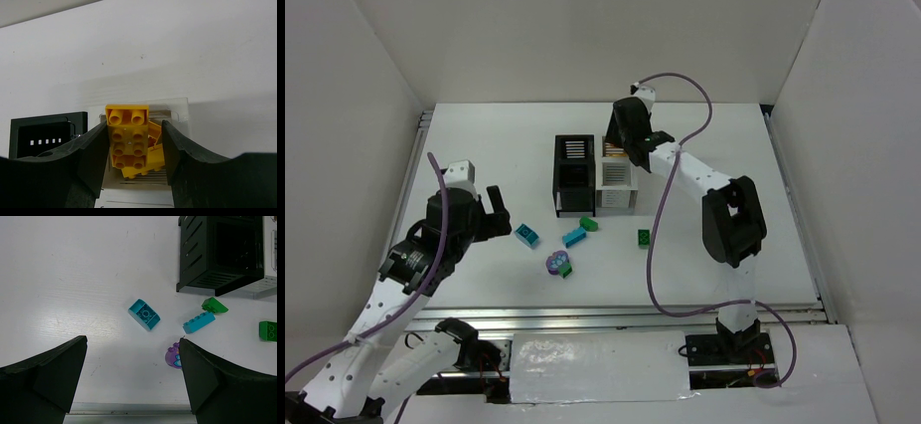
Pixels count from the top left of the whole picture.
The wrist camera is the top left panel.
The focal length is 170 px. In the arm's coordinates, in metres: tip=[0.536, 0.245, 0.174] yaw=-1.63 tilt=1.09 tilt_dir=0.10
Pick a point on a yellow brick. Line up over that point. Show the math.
Yellow brick: at (127, 138)
Where the gripper would land: (135, 124)
Offset right in the image: about -0.003 m
Offset up in the image: about -0.012 m
Image right, in the arm's axes = (cos(yaw), sin(yaw)) = (cos(-1.63), sin(-1.63)) = (-0.059, -0.998)
Image up, in the arm's axes = (-sin(yaw), cos(yaw)) = (0.998, -0.059)
Move = offset right * image right + offset up * image up = -0.003 * (-0.059, -0.998) + (-0.012) * (0.998, -0.059) = (-0.012, 0.004) m
New position = tip + move = (0.536, 0.245) + (-0.012, 0.004) = (0.524, 0.249) m
Length of the move = sqrt((-0.012)^2 + 0.004^2) = 0.013 m
Lined up already (within 0.02 m)? 0.013 < 0.02, so yes
